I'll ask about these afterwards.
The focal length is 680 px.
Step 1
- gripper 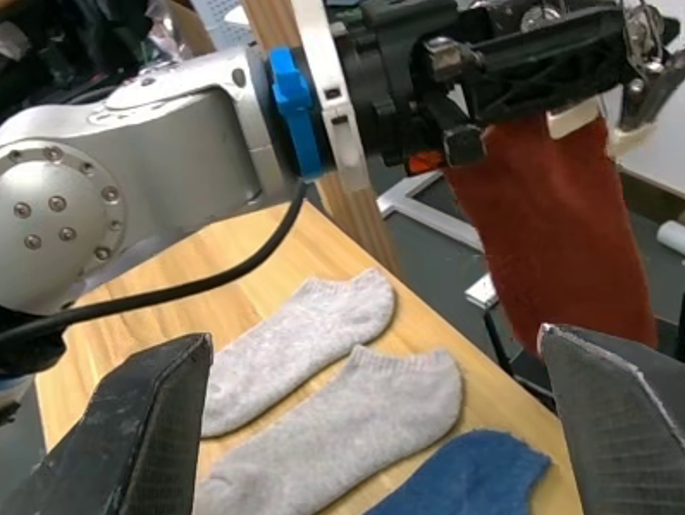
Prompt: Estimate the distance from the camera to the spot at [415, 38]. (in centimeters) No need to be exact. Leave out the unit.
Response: 22

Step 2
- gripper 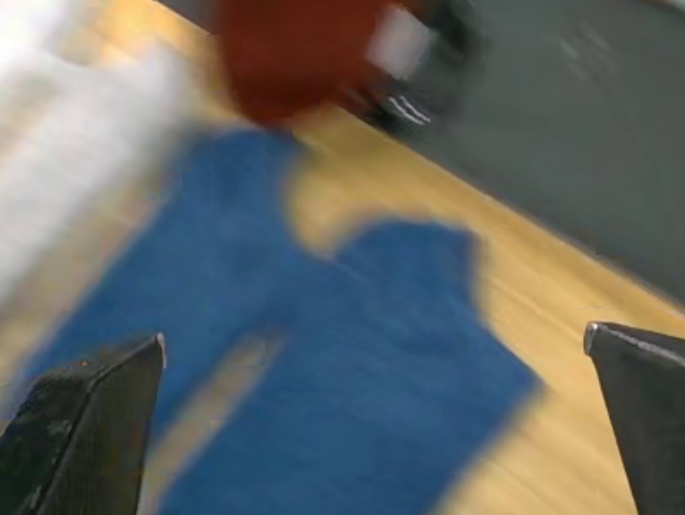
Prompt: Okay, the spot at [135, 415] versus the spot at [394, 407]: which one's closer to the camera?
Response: spot at [135, 415]

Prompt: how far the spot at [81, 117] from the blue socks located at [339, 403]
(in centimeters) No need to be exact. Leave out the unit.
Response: 20

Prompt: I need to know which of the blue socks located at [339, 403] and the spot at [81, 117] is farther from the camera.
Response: spot at [81, 117]

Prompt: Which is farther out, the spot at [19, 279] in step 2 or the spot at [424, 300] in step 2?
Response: spot at [19, 279] in step 2

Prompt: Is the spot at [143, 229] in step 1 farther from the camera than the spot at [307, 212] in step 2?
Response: no

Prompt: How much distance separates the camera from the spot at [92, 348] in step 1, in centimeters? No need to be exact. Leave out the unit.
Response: 57

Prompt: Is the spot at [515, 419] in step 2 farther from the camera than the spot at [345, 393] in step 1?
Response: no

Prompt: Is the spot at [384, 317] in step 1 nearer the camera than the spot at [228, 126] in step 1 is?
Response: no

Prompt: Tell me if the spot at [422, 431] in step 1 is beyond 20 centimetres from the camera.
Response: yes

